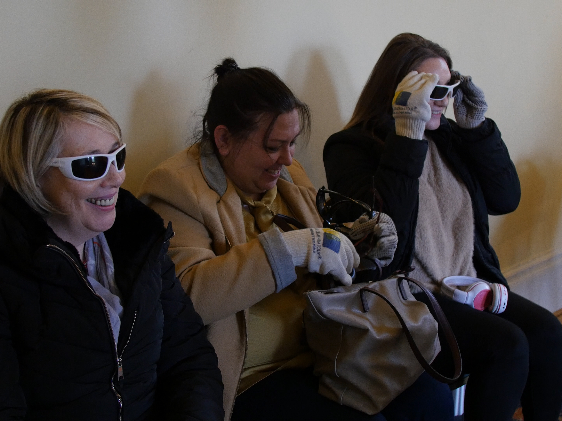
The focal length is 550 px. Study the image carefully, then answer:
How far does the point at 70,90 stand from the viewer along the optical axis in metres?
1.10

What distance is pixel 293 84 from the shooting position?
1.94 m

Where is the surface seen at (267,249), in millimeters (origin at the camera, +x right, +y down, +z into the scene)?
(-31, 93, 1295)

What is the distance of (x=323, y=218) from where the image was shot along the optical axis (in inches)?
61.1

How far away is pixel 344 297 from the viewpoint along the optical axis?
1.31m

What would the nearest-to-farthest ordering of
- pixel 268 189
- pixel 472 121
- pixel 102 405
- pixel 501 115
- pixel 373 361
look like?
pixel 102 405 < pixel 373 361 < pixel 268 189 < pixel 472 121 < pixel 501 115

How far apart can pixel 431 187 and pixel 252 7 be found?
0.84 m

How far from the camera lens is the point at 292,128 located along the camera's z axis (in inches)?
58.3

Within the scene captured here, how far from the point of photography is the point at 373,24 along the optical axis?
2.12 meters

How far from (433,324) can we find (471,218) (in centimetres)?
66

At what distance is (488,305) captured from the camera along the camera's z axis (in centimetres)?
175

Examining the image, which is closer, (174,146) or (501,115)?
(174,146)

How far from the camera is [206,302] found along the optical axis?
1.28 metres

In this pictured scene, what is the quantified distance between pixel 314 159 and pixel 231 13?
2.04ft

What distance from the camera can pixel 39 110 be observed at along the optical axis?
3.42ft

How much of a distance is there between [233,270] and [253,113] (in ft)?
1.42

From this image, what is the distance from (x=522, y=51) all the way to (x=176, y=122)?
1847 millimetres

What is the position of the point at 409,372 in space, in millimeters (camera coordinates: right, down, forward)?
(304, 383, 1285)

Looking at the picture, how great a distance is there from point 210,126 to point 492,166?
100cm

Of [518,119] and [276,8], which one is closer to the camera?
[276,8]

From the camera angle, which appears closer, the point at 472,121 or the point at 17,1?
the point at 17,1

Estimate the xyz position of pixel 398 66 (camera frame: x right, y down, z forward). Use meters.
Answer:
(0.39, -0.48, 1.81)

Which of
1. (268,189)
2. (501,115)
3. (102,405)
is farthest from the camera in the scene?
(501,115)
